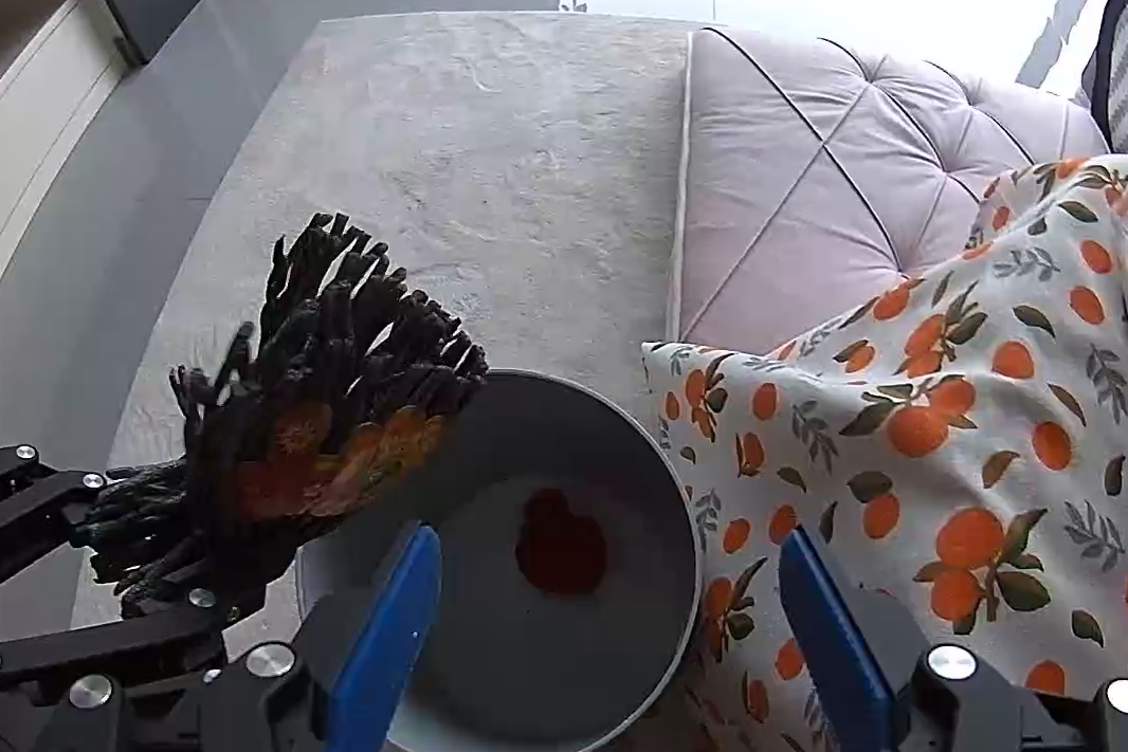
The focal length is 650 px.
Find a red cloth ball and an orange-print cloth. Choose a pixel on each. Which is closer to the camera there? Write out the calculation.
Red cloth ball: at (563, 543), depth ≈ 56.2 cm
Orange-print cloth: at (981, 453), depth ≈ 22.3 cm
Compare the depths: 22.3 < 56.2
Closer to the camera: orange-print cloth
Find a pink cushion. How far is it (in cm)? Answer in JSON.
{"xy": [833, 167], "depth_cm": 66.4}
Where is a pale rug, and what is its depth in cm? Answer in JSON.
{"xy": [452, 146], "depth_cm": 82.5}
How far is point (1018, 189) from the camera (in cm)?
38.7
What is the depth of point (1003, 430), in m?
0.226
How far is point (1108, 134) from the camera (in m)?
0.723
